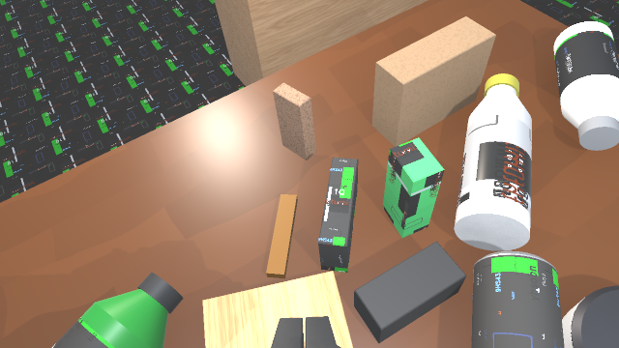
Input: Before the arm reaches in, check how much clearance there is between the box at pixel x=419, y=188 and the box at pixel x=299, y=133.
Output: 8.6 cm
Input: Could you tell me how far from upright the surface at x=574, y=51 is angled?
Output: 44 degrees
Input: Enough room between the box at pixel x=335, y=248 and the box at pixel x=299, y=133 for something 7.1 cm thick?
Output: no
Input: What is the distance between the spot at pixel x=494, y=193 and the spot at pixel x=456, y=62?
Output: 12.4 cm
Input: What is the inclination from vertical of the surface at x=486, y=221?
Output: 0 degrees
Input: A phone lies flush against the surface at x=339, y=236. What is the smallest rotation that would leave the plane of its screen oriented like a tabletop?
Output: 0 degrees
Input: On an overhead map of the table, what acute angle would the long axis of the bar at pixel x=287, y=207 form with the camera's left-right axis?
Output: 83 degrees
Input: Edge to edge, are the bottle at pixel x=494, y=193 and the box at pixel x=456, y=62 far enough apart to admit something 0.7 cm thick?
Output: no
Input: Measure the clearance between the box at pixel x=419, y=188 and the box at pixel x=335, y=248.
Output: 2.3 cm
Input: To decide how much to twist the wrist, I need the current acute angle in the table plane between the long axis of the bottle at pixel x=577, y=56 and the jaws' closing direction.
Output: 74 degrees
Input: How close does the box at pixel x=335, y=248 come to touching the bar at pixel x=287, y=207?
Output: 2.7 cm
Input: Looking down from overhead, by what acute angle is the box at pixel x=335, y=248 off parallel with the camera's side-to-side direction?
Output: 81 degrees
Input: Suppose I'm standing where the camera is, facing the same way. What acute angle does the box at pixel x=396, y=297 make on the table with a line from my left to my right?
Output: 30 degrees
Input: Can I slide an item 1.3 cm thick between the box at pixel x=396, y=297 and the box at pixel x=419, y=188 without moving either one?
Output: yes
